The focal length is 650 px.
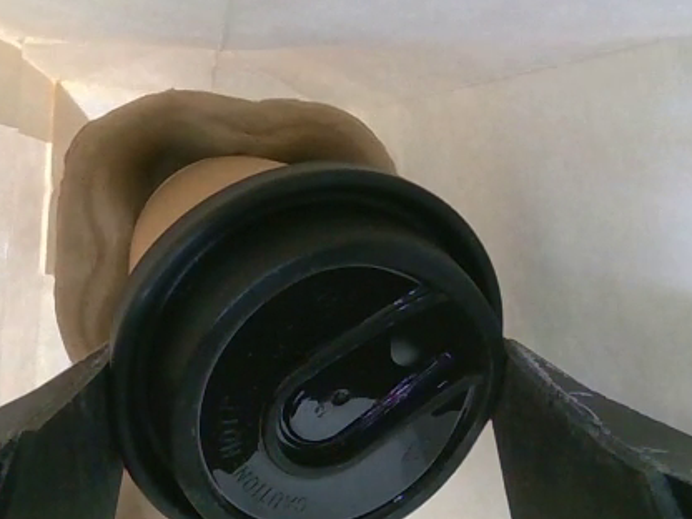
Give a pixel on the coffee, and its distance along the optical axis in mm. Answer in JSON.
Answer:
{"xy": [285, 301], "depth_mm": 116}

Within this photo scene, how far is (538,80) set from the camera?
22.2 centimetres

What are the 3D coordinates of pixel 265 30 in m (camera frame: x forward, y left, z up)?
(0.251, 0.031, 0.088)

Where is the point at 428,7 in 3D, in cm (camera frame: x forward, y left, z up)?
(23.3, -2.9, 8.9)

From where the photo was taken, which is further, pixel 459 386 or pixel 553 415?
pixel 459 386

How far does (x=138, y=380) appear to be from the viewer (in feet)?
0.394

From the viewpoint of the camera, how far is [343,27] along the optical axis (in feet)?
0.797

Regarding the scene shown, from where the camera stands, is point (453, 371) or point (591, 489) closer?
point (591, 489)

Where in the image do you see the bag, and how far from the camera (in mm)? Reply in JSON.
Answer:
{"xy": [617, 128], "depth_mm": 214}

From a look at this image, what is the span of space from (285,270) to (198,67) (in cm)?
18.3

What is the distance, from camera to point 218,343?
0.110 m

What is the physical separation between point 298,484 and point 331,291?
3.9 cm

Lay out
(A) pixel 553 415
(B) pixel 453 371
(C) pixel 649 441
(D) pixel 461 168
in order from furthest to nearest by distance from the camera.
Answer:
(D) pixel 461 168
(B) pixel 453 371
(A) pixel 553 415
(C) pixel 649 441

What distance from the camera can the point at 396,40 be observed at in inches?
9.37

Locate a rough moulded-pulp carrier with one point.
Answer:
[93, 210]

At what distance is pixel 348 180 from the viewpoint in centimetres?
12.8

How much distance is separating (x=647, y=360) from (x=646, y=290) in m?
0.023

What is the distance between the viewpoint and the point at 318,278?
11.7 cm

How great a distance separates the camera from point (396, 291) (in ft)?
0.405

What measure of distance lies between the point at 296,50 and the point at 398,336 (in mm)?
161
